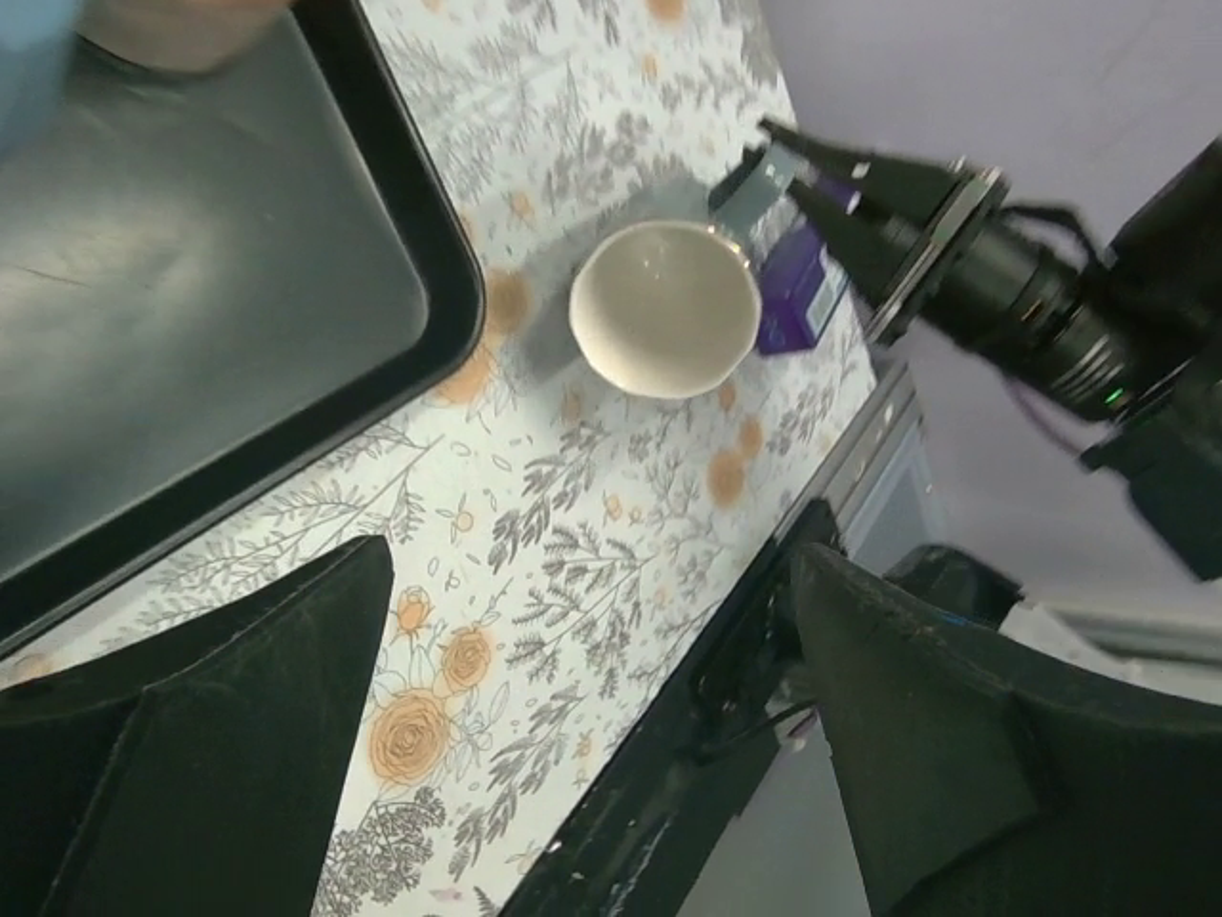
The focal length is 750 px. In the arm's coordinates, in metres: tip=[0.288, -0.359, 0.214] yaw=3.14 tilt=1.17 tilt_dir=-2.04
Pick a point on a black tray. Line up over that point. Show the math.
Black tray: pixel (239, 272)
Spot straight below the gripper: (230, 542)
Error right in the picture ≈ -0.004 m
Error up in the picture ≈ 0.100 m
Picture right, in the arm's axes = (cos(yaw), sin(yaw)) = (cos(3.14), sin(3.14)) = (-1.000, 0.002)
Picture up, in the arm's axes = (-sin(yaw), cos(yaw)) = (-0.002, -1.000)
Move = error right × picture right + error up × picture up = -0.004 × (-1.000, 0.002) + 0.100 × (-0.002, -1.000) = (0.004, -0.100) m
Goal = tip + move = (0.288, -0.359) + (0.004, -0.100) = (0.292, -0.459) m
Length of the move = √(0.004² + (-0.100)²) = 0.100 m
Lined up before the move (within 0.02 m)? 0.100 ≥ 0.02, so no
